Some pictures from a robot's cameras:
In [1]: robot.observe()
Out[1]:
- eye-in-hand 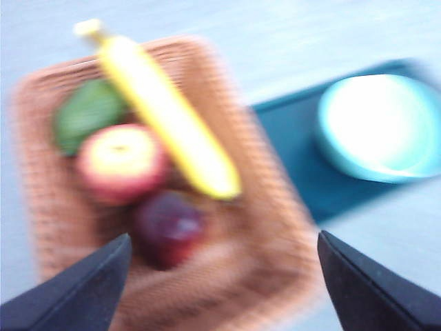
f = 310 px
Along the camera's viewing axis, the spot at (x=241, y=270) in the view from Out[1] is 29 centimetres out.
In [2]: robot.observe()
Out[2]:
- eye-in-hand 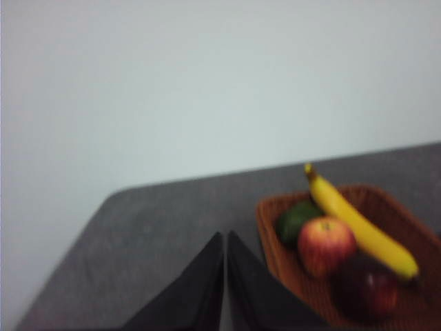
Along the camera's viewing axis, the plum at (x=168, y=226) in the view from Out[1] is 24 centimetres out.
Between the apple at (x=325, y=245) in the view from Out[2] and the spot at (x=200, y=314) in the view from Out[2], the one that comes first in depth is the spot at (x=200, y=314) in the view from Out[2].
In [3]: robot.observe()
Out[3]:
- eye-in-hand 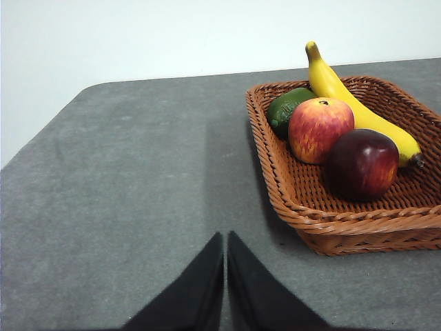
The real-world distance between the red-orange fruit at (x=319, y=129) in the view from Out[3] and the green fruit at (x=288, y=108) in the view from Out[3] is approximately 8 centimetres.
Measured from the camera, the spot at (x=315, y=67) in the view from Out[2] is 69 centimetres away.
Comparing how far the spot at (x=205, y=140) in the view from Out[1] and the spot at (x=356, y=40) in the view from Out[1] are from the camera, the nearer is the spot at (x=205, y=140) in the view from Out[1].
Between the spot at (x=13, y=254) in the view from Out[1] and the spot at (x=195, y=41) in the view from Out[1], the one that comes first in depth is the spot at (x=13, y=254) in the view from Out[1].
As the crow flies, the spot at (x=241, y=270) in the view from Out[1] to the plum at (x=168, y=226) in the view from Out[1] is 9 centimetres.
